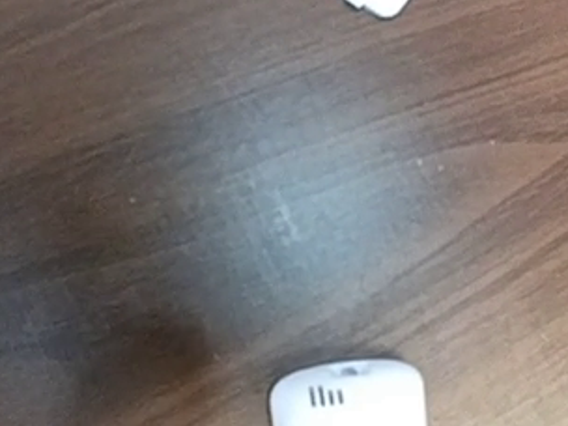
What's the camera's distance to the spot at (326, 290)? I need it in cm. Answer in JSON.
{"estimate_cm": 19.0}
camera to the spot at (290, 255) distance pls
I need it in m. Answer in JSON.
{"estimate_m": 0.191}
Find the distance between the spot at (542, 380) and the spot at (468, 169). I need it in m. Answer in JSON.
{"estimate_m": 0.074}
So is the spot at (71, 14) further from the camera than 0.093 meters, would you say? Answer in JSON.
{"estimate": true}
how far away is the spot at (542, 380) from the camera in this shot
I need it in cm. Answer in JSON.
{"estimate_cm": 19.1}
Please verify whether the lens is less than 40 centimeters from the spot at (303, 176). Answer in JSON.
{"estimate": true}
